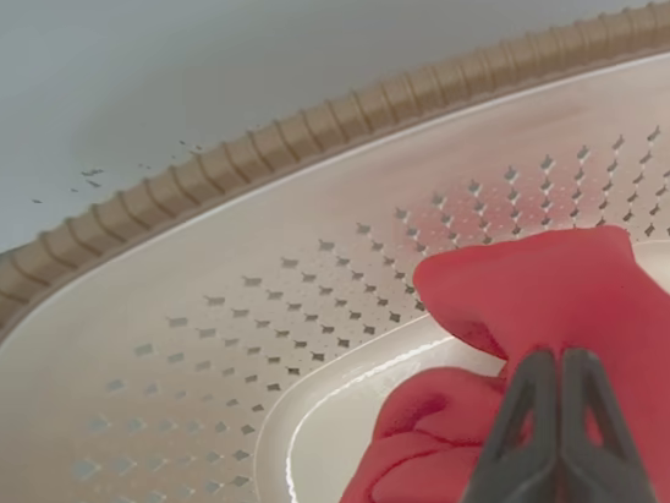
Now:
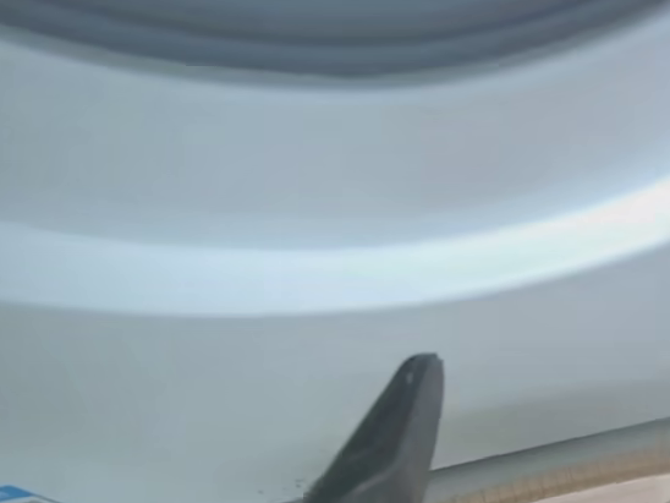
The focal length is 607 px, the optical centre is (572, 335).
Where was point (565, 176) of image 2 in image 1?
out of view
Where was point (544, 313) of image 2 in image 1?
out of view
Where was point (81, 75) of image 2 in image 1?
out of view
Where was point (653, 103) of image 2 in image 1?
out of view
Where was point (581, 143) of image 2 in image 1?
out of view
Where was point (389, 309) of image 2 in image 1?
out of view
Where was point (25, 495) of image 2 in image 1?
out of view
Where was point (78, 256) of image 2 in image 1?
out of view
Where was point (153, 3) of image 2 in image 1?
out of view
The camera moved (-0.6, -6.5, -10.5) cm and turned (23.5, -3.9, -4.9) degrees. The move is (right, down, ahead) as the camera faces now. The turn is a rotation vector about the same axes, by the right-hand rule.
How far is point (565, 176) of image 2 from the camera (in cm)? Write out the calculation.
In image 1: out of view, so can't triangulate
Depth by eye ~ 21.8 cm
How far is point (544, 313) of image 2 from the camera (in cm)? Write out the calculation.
In image 1: out of view, so can't triangulate
Depth by eye ~ 25.9 cm
